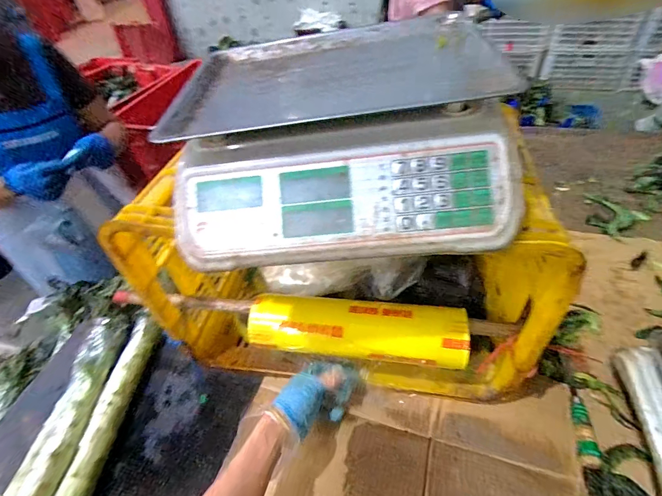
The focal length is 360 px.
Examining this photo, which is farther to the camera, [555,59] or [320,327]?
[555,59]

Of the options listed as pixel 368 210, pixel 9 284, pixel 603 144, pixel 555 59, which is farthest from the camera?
pixel 555 59

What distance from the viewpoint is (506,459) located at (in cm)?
52.1

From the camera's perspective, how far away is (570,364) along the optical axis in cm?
59.5

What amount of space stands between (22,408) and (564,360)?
2.851 ft

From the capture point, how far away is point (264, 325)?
533 mm

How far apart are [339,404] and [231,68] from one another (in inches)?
19.24

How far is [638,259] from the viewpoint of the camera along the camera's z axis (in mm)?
717

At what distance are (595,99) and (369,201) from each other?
253.8cm

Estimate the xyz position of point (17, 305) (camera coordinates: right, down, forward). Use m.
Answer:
(-1.471, 0.270, 1.686)

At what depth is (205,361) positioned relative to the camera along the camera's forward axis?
630 millimetres

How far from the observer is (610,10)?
6.889 ft

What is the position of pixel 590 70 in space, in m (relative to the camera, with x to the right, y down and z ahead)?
(1.511, -1.035, 2.098)

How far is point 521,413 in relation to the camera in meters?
0.551

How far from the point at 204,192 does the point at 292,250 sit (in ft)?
0.311

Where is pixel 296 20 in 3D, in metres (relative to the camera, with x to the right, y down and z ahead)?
(-0.221, -1.469, 2.319)

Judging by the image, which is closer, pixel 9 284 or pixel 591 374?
pixel 591 374

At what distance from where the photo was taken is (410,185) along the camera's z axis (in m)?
0.318

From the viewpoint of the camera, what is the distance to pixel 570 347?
2.018 feet

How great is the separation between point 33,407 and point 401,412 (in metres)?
0.569

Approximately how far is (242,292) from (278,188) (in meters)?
0.469

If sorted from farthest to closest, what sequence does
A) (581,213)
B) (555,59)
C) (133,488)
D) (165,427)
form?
(555,59) > (581,213) > (165,427) > (133,488)

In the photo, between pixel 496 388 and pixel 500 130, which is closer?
pixel 500 130
